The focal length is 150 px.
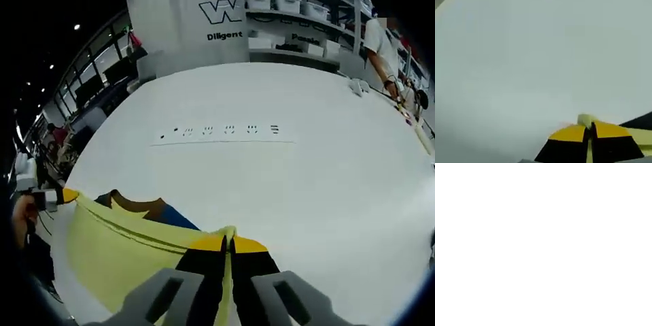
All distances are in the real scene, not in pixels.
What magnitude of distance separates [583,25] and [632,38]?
8.6 cm

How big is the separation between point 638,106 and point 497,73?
179 mm

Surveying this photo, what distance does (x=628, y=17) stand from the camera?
231 millimetres

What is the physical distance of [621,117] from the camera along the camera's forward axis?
0.159m

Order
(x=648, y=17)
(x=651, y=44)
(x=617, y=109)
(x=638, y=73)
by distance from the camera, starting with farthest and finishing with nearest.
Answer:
(x=648, y=17), (x=651, y=44), (x=638, y=73), (x=617, y=109)

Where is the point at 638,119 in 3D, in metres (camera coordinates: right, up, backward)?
(0.110, -0.051, -0.154)

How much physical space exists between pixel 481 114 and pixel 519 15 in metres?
0.152

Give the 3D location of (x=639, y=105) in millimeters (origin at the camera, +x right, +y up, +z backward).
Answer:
(119, -35, -164)

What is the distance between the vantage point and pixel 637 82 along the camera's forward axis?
6.98 inches

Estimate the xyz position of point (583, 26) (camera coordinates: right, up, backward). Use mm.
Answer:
(59, 83, -213)

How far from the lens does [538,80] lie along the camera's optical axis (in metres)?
0.177

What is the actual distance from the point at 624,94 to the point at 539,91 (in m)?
0.105

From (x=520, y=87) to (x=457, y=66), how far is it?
0.093 meters

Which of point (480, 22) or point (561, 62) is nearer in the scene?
point (561, 62)

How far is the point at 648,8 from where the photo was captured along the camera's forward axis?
25.2 centimetres

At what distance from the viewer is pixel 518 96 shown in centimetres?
16.8

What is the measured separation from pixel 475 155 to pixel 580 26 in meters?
0.224

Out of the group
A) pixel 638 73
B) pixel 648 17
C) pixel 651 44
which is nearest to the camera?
pixel 638 73

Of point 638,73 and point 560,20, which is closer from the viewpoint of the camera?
point 638,73

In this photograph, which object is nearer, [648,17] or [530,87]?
[530,87]

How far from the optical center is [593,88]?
0.174 metres

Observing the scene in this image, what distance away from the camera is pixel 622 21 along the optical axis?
22.5cm

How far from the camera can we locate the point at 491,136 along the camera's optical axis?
149mm
